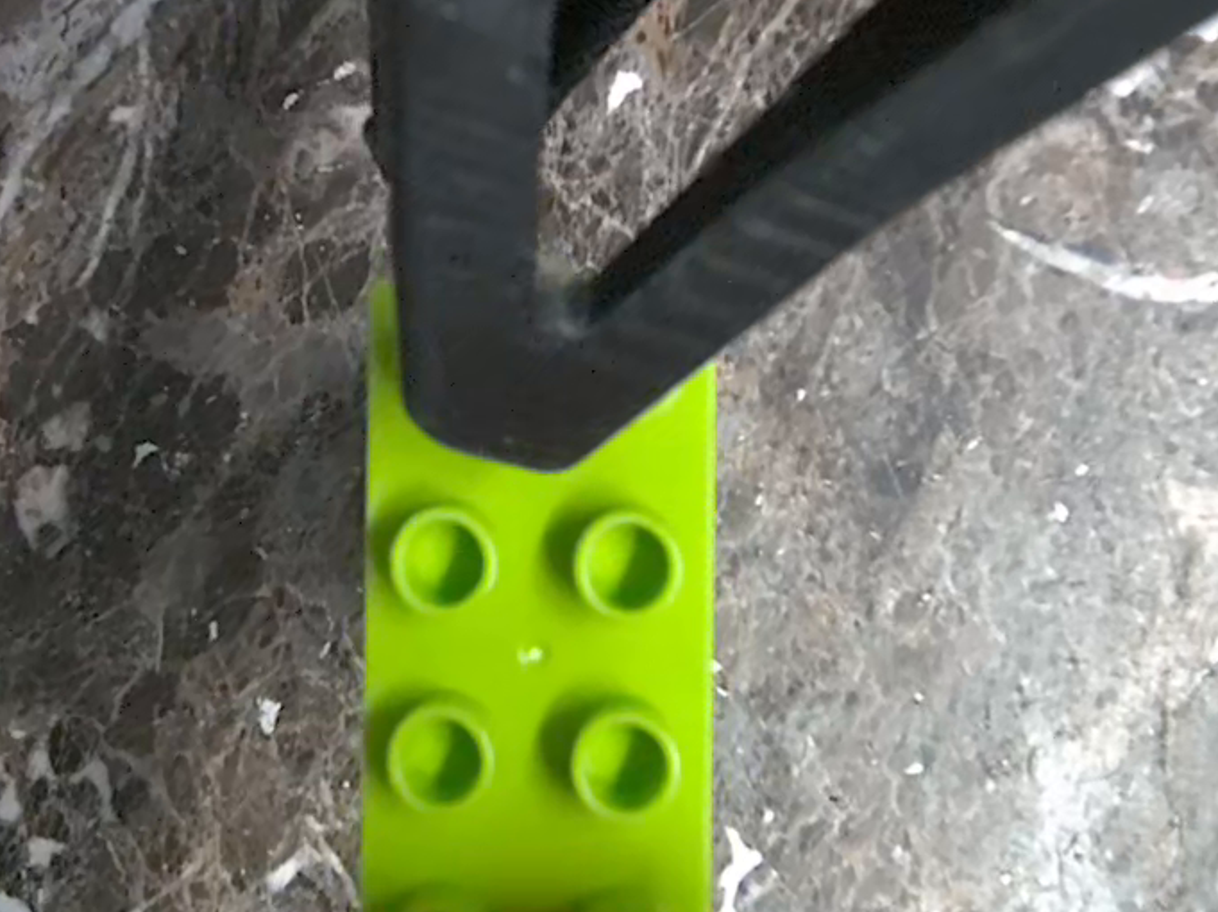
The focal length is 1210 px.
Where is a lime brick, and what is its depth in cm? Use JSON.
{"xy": [542, 583], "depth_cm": 10.7}
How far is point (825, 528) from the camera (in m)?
0.229
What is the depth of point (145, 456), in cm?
23.9
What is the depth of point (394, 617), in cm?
10.7
